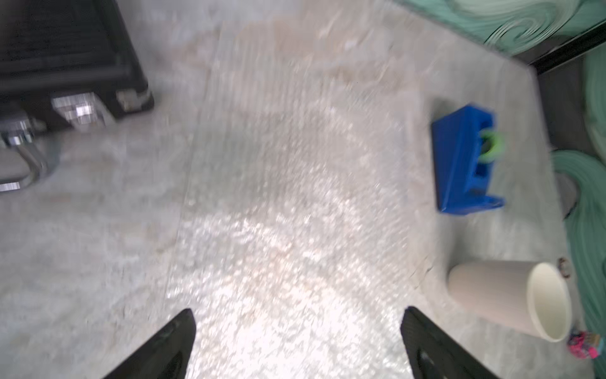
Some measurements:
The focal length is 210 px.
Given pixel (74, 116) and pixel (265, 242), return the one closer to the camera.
Pixel (74, 116)

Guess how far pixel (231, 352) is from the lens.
About 214 mm

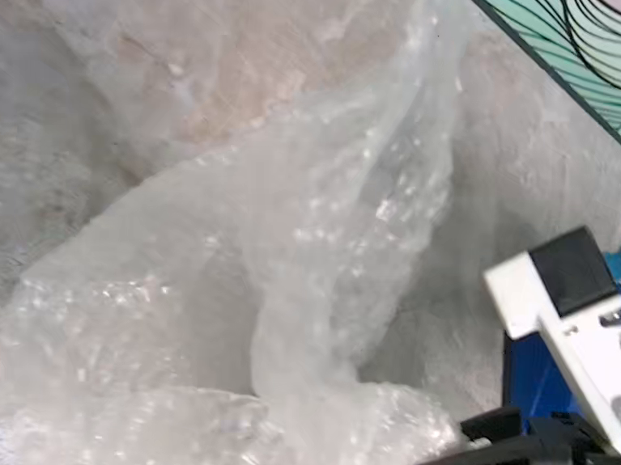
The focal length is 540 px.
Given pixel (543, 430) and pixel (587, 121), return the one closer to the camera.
Pixel (543, 430)

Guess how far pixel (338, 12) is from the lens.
About 408 mm

